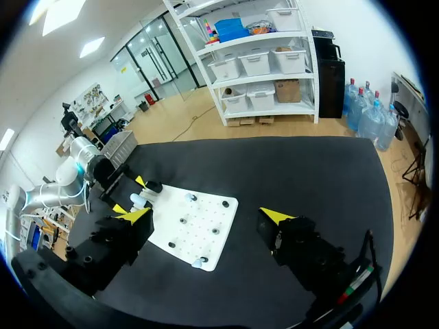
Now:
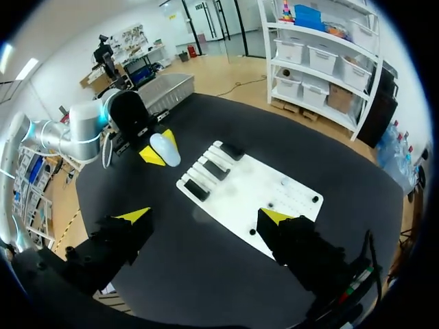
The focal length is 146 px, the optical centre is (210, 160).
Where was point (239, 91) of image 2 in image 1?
[197, 124]
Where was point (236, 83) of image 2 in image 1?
[193, 118]
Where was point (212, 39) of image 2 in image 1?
[164, 81]
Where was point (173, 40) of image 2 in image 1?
[130, 92]
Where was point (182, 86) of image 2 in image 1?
[126, 143]
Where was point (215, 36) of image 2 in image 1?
[165, 78]
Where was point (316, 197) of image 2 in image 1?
[227, 201]
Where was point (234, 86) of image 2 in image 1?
[191, 121]
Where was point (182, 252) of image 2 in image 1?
[136, 270]
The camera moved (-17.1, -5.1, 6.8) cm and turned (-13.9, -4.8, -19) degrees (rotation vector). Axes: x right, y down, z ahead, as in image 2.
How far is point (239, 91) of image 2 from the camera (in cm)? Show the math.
Same point in image 1: (197, 124)
Lens distortion: too large to triangulate
Estimated depth ≈ 187.4 cm
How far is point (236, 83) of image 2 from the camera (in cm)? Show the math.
Same point in image 1: (193, 118)
Lens distortion: too large to triangulate
Estimated depth ≈ 202.0 cm
